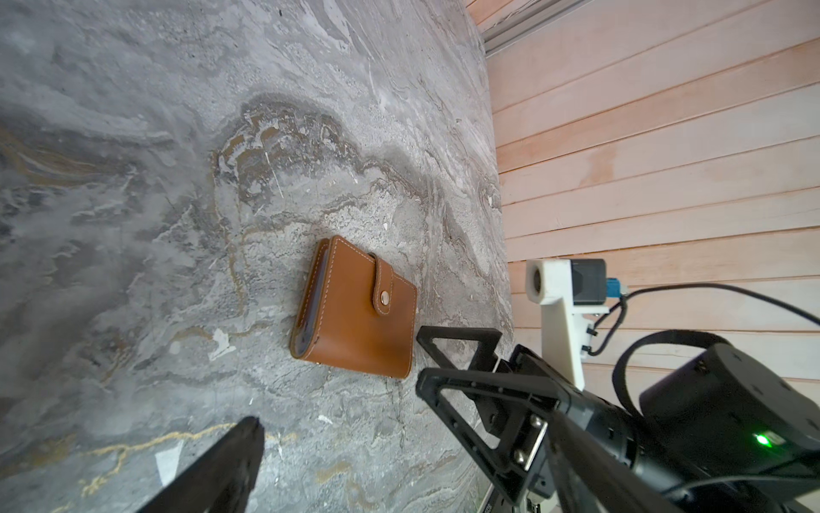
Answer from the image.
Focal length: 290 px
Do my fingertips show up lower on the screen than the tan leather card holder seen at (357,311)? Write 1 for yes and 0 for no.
1
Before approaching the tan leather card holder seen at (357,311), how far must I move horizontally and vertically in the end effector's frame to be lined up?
left by 2.8 centimetres; down by 2.5 centimetres
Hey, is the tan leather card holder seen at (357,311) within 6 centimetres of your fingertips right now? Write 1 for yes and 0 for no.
0
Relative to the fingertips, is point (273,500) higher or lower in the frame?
lower
